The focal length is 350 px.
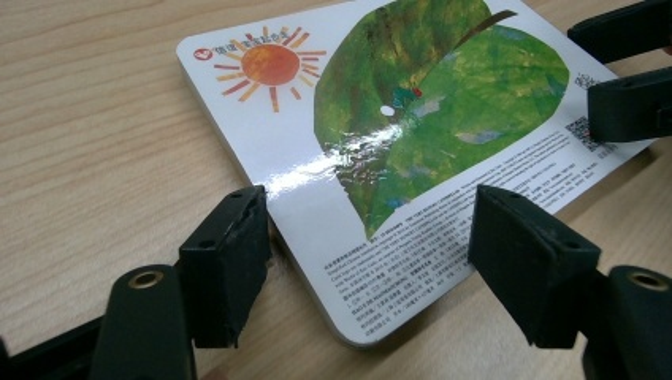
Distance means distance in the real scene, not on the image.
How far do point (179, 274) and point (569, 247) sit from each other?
0.073 meters

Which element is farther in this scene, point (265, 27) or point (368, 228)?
point (265, 27)

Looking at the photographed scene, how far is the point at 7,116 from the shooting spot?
4.52 inches

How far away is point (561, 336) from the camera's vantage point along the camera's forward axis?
0.067 meters

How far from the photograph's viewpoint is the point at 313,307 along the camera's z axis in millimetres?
100

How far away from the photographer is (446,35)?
6.33 inches

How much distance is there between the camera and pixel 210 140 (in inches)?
4.91

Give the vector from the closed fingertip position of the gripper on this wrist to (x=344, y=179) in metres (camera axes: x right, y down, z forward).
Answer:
(-0.007, -0.011, -0.012)

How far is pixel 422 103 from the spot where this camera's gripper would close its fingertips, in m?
0.048

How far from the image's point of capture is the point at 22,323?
0.285 feet

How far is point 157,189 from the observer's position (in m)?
0.112

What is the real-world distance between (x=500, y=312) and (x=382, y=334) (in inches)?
1.81

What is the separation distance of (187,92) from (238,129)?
4.5cm

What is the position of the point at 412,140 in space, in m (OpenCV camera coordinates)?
(0.026, -0.017, 0.115)

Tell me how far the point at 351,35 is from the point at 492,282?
115 millimetres

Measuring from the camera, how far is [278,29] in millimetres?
141

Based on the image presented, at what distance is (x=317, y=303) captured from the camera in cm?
9.5

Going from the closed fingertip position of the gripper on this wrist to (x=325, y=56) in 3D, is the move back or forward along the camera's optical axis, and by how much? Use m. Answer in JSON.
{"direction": "forward", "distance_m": 0.023}

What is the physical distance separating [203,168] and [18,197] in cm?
5.3

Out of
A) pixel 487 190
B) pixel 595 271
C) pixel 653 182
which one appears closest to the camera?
pixel 595 271

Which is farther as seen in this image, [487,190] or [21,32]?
[21,32]

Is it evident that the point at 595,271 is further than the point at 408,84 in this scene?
No

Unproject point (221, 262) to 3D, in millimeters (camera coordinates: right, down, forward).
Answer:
(-21, 13, 63)

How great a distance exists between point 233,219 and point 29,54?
12.4cm

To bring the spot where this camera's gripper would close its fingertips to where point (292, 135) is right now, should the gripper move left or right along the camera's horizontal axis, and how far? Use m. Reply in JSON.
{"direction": "left", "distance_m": 0.023}

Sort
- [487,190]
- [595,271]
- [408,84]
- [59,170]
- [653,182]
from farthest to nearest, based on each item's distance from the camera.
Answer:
[653,182] > [408,84] > [59,170] > [487,190] > [595,271]

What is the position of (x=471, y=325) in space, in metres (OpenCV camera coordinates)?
(0.042, 0.042, 0.107)
